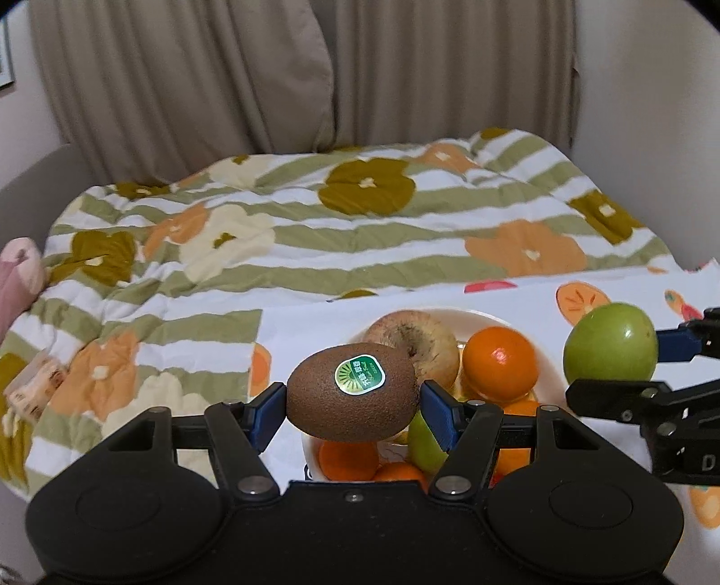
Of the kiwi and the orange near [501, 366], is the orange near [501, 366] the one that isn't nearer the camera?
Answer: yes
A cursor meant for the kiwi was placed on the orange near [501, 366] by mistake. Which direction, as seen in this photo, corrects it: left or right?
Answer: left
Listing them left to right as the camera sees them, which should I name first, the kiwi or the orange near [501, 366]?
Answer: the kiwi
